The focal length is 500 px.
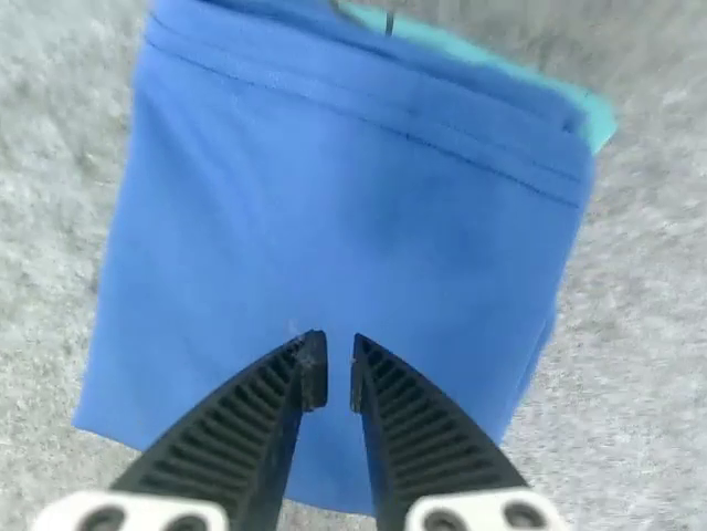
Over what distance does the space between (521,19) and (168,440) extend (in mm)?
176

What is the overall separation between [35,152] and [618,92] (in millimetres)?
219

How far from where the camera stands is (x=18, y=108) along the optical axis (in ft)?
0.59

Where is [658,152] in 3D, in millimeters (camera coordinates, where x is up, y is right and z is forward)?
(45, 115, 195)

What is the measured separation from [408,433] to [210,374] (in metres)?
0.11

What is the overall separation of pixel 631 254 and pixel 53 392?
25.4 centimetres

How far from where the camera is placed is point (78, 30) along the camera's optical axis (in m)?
0.17

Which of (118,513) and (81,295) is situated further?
(81,295)

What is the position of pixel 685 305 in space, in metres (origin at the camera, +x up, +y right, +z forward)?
(-0.017, 0.139, 0.216)

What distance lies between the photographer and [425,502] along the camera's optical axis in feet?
0.25

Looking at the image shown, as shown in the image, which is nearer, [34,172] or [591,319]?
[34,172]

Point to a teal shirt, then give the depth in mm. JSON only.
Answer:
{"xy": [552, 84], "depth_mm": 184}

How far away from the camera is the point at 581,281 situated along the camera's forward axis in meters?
0.21

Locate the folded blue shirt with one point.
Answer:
(330, 199)

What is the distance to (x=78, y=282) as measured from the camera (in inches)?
7.95

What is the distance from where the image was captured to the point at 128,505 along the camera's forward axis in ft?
0.23

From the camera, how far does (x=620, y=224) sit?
20.4 centimetres

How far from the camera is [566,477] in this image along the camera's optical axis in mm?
242

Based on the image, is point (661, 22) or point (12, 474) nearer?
point (661, 22)
